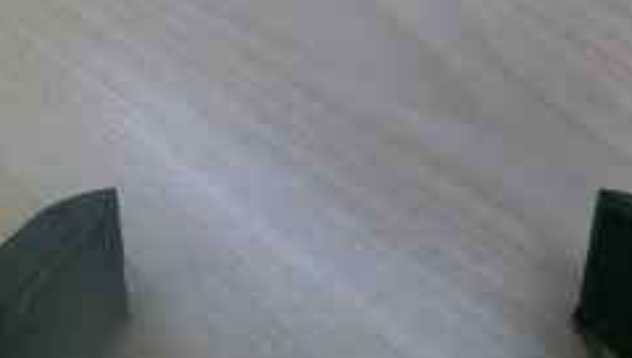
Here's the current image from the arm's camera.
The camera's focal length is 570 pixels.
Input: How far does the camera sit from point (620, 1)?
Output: It's 13.7 centimeters away.
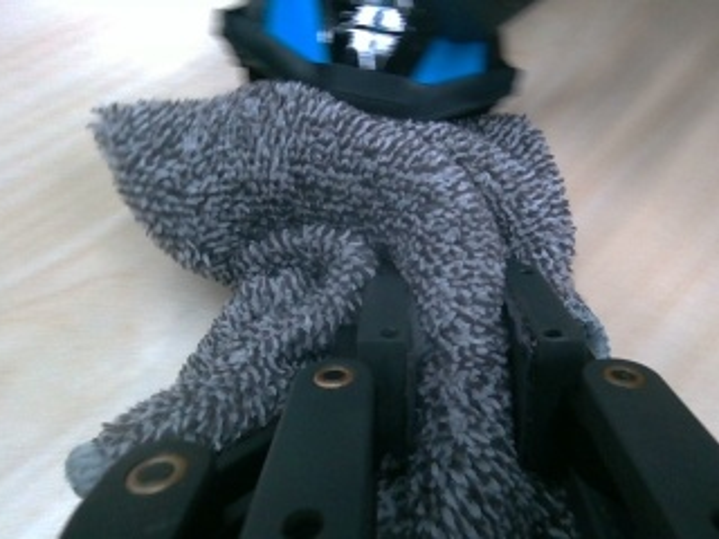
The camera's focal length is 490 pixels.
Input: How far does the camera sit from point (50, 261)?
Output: It's 12.4 centimeters away.
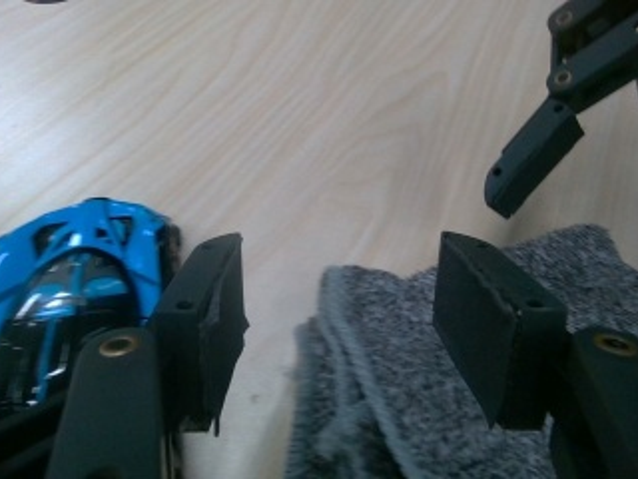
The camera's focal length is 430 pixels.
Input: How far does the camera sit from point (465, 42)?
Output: It's 30.3 centimeters away.
